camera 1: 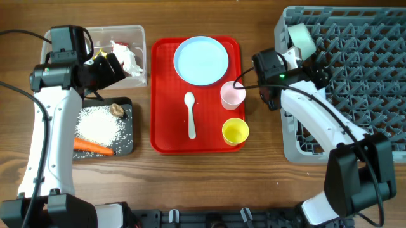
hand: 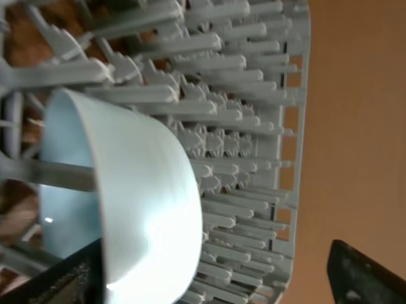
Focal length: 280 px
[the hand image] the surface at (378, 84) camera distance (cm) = 48.1
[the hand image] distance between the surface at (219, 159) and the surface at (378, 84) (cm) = 34.5
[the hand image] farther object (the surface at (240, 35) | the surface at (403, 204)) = surface at (403, 204)
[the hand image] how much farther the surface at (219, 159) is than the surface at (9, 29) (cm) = 19.9
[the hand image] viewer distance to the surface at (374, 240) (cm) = 48.4
